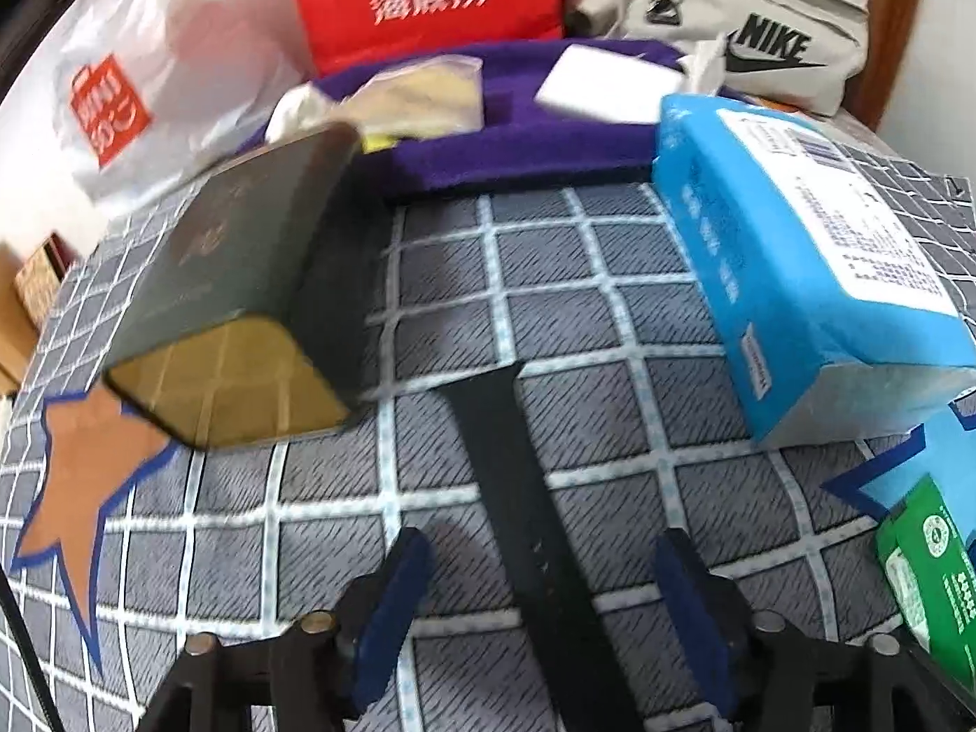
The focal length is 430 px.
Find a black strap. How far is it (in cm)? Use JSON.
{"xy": [589, 688], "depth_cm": 10.0}
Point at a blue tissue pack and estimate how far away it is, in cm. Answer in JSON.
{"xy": [846, 337], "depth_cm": 8.5}
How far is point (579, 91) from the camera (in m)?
0.20
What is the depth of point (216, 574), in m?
0.11
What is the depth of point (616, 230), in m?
0.18
